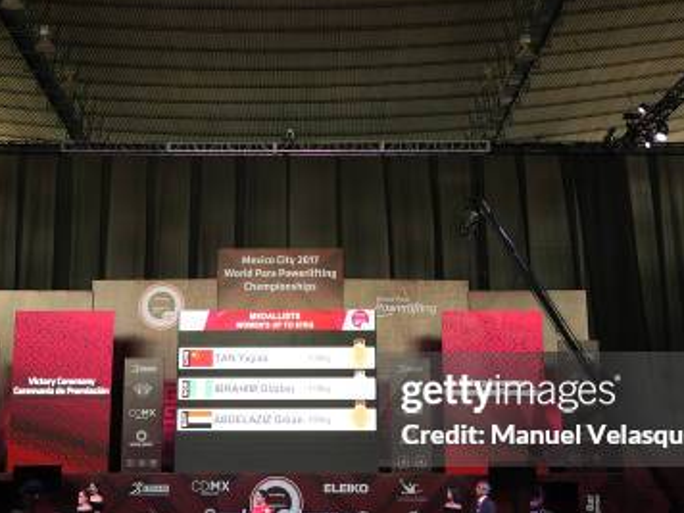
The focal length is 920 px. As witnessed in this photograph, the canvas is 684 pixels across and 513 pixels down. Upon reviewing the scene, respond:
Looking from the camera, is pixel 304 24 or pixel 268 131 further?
pixel 268 131

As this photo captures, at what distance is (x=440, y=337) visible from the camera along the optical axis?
56.4 feet

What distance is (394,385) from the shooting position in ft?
54.0

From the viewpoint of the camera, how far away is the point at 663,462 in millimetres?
15178

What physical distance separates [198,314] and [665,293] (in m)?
9.77

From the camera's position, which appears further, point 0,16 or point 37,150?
point 37,150

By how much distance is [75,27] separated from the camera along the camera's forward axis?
17015 mm

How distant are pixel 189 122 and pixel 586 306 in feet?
31.4

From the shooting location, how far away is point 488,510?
10952 millimetres

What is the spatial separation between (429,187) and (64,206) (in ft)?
24.9

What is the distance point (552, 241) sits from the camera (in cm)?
1908

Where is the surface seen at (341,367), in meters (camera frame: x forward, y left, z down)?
(14.81, 0.02, 1.80)

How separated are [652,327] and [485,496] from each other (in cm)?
909

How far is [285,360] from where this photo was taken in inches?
582

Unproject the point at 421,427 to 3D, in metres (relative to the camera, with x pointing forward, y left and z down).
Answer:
(16.79, -1.44, 3.11)

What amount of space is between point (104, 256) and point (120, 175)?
1.74 metres

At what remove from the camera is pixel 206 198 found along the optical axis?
19.0m

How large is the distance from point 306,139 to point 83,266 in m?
6.40

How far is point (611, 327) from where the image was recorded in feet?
61.6

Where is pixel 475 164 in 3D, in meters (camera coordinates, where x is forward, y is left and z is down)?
(19.36, -2.75, -1.91)
